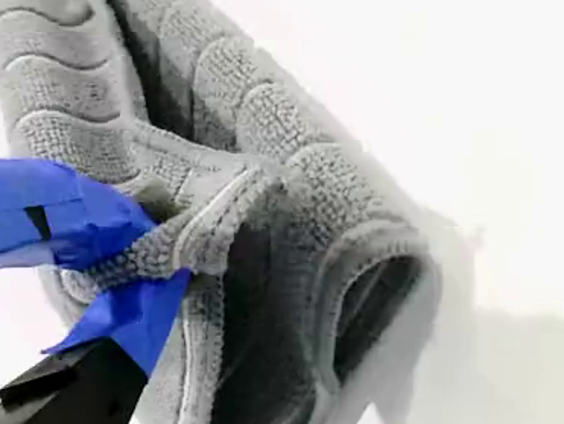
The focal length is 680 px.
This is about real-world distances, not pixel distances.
Could you work out the distance between pixel (117,307) and pixel (69,2)? -> Roughly 11.9 cm.
Judging by depth only, is pixel (345,0) nearer to the viewer than pixel (502,230)? -> No.
Give the 3D distance separating pixel (320,408) and pixel (345,0). -> Roughly 9.1 cm.
